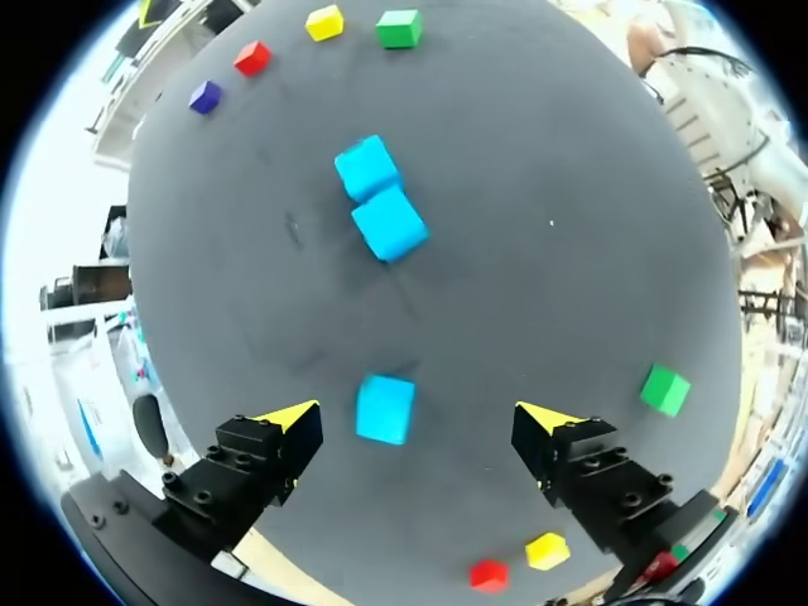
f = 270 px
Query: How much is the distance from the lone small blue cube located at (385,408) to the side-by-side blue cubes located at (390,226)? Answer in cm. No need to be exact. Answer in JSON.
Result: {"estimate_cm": 10}
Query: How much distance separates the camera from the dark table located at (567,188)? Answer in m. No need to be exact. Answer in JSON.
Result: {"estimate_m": 0.15}
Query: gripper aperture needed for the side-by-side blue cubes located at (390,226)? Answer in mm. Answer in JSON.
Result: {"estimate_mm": 31}
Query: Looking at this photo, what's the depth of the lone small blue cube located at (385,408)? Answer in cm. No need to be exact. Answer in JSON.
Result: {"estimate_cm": 15}
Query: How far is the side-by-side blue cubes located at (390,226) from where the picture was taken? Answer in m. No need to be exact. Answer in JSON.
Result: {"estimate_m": 0.14}
